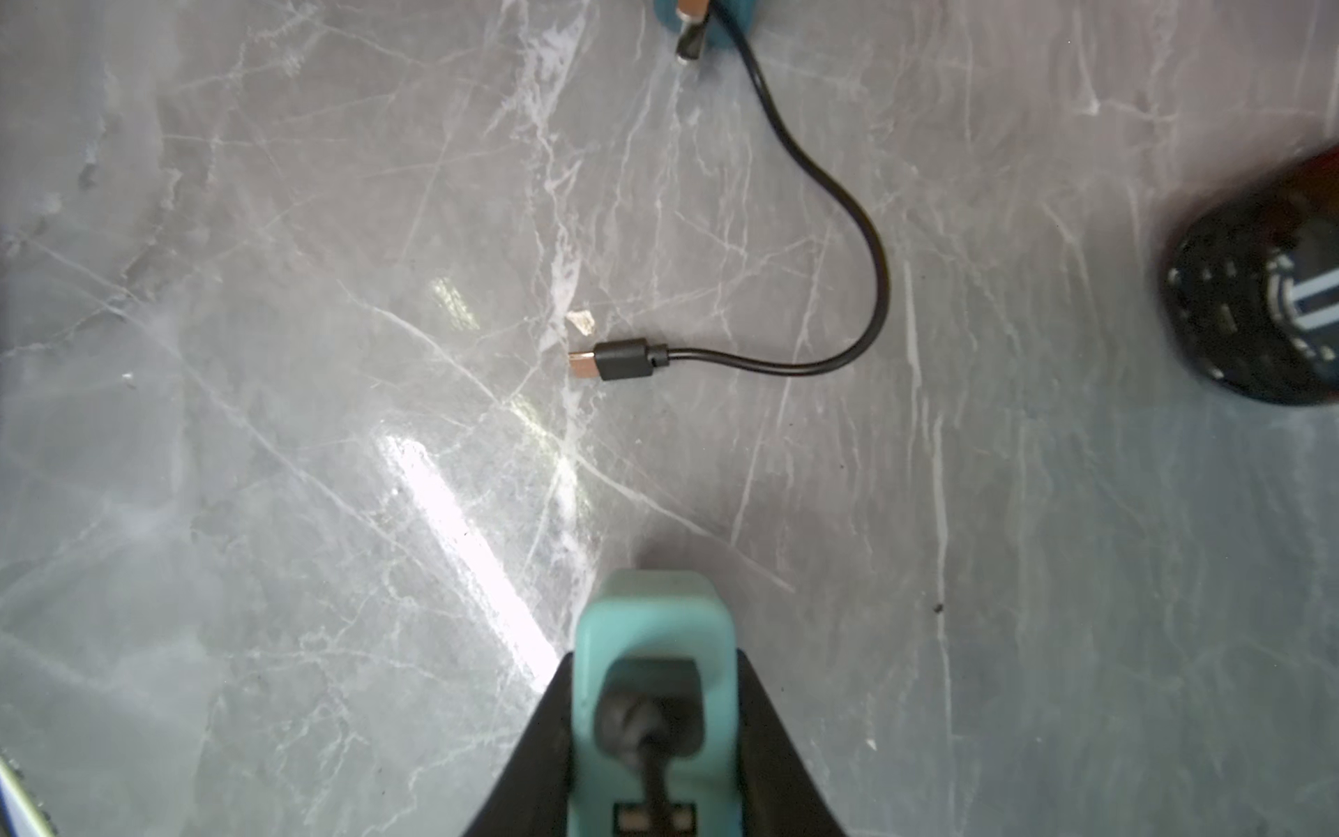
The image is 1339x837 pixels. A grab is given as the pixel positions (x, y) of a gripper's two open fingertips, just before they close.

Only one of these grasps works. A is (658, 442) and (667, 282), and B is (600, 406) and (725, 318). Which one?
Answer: A

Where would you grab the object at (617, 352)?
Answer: [[658, 296], [663, 421]]

